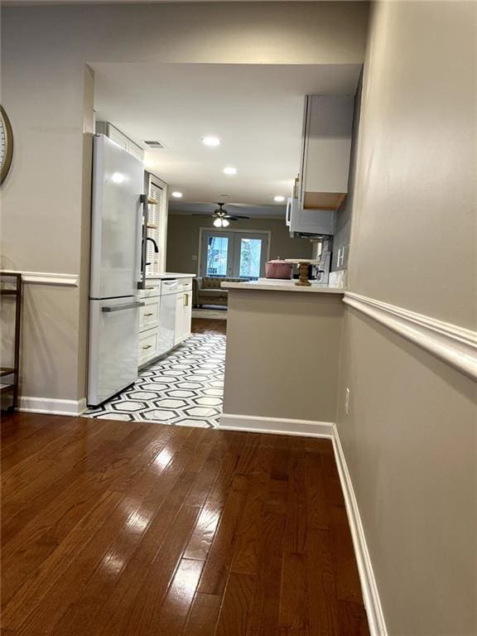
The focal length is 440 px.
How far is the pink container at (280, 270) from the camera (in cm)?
447.7
